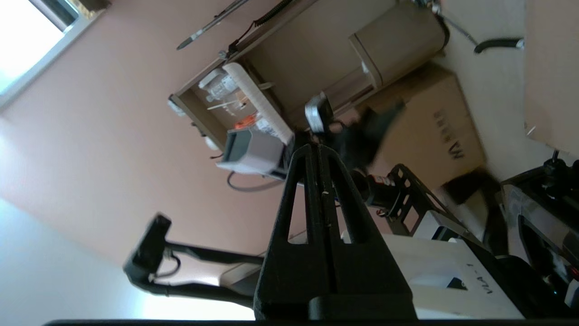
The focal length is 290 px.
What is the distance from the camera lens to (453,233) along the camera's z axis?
57.1 centimetres

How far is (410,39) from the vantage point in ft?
3.637

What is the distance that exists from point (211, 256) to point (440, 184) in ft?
4.168

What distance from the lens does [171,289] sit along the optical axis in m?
0.447

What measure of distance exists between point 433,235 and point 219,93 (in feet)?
3.646

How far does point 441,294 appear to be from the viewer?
0.427 meters

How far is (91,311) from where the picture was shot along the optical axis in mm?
1897

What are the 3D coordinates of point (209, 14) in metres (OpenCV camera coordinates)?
(-0.384, -0.700, 1.369)

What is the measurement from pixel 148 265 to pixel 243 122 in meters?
1.139

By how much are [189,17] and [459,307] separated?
149.2cm

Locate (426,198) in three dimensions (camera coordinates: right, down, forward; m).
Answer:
(0.307, 0.077, 0.664)

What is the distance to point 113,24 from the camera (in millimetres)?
1373

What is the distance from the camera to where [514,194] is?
52.8 centimetres

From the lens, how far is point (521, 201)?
0.520 metres

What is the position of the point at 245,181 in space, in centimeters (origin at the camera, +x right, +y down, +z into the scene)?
(-28.5, 10.9, 183.4)

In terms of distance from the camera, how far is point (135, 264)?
0.379 m

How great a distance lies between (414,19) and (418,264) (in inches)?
38.40
